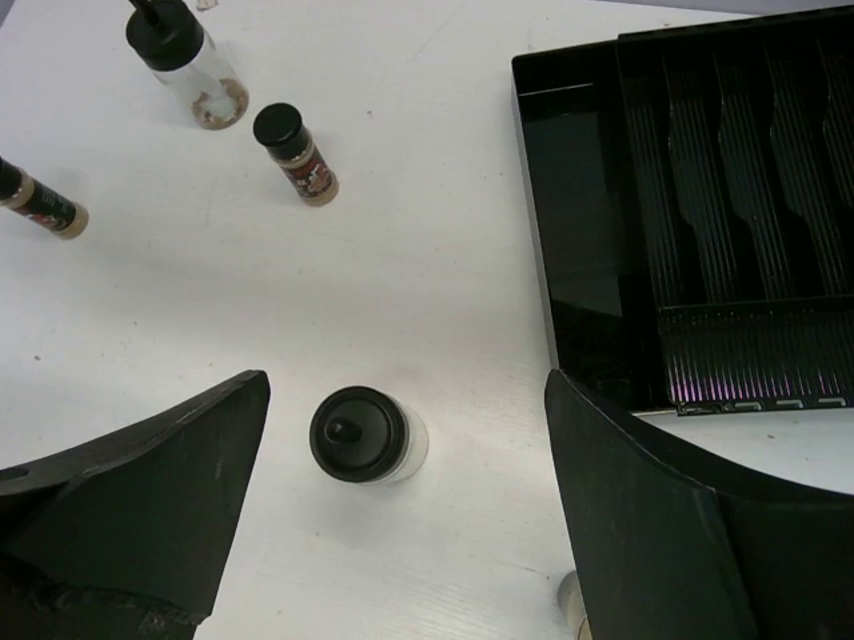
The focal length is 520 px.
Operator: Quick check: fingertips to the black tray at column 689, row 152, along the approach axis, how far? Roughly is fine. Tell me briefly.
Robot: Estimated 0.32 metres.
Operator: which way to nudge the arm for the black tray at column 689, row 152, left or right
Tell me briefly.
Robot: Right!
